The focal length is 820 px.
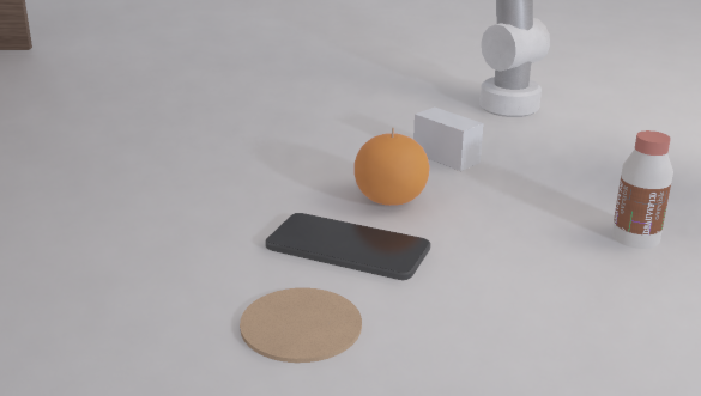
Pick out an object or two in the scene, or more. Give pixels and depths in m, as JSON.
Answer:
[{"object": "block", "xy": [448, 138], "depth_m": 0.949}, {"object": "phone", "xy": [350, 245], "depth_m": 0.777}, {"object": "coaster", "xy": [301, 324], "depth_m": 0.669}, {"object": "bottle", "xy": [644, 192], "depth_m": 0.770}]

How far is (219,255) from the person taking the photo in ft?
2.542

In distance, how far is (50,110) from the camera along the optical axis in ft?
3.667

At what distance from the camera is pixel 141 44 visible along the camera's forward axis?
1.413 metres

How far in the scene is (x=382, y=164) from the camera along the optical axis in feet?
2.718

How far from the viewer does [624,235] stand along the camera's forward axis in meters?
0.797

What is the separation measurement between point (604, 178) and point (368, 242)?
0.319 m

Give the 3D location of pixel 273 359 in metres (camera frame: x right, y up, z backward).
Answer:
(-0.059, -0.124, -0.635)

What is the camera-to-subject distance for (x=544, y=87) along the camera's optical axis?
122.4cm

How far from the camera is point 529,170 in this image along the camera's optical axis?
37.65 inches

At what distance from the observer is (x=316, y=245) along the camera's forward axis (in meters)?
0.777

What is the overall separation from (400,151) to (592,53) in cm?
69.3

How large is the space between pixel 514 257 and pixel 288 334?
0.795 feet

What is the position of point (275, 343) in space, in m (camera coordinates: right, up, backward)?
(-0.059, -0.114, -0.646)

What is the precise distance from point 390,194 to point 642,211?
0.797 ft
